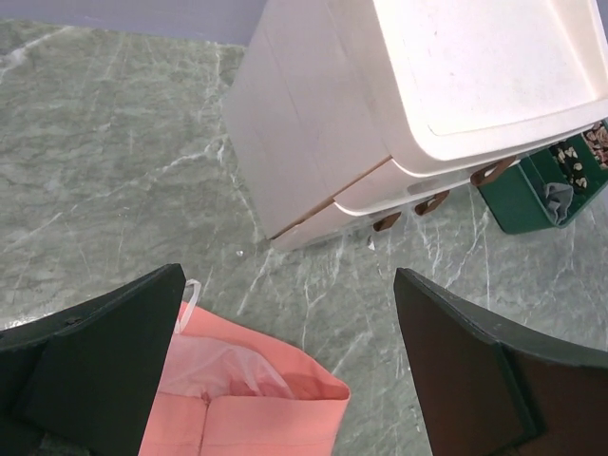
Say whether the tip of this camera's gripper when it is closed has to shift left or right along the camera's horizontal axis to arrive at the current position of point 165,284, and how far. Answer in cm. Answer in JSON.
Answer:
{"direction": "left", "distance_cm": 4.3}

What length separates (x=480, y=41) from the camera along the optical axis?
0.283 meters

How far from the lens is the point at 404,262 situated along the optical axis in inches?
19.82

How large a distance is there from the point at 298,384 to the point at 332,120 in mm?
270

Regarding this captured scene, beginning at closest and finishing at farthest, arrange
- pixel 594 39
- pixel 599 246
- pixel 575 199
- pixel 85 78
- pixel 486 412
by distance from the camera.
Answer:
pixel 486 412 → pixel 594 39 → pixel 85 78 → pixel 575 199 → pixel 599 246

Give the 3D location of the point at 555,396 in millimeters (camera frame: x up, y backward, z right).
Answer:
(-25, -56, 38)

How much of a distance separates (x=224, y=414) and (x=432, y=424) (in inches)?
10.86

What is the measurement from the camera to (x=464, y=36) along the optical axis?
0.902 ft

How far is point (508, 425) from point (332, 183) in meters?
0.234

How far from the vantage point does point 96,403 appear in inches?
3.49

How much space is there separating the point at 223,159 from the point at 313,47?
19.8cm

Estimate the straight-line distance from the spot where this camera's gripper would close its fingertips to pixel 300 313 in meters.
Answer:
0.285

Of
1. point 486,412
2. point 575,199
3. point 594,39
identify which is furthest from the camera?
point 575,199

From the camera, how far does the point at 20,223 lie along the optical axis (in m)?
0.333

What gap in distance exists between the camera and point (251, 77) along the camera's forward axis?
356mm

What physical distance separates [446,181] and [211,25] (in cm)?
34.8

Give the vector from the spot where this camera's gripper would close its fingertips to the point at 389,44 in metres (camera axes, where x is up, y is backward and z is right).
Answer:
(0.124, -0.062, 0.055)

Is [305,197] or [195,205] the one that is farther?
[195,205]

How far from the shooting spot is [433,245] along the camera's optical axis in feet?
1.748

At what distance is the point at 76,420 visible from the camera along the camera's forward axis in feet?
0.267

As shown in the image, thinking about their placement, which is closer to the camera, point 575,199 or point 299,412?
point 299,412

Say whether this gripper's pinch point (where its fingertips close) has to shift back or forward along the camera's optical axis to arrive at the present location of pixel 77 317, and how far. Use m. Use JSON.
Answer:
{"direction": "back", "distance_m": 0.060}

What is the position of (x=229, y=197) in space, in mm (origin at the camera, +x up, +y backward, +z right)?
(38, -423, -83)

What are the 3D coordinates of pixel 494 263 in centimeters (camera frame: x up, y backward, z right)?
(-5.2, -57.7, 29.9)

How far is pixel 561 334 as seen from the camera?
1.972ft

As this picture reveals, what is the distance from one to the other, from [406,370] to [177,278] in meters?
0.396

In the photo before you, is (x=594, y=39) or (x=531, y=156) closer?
(x=594, y=39)
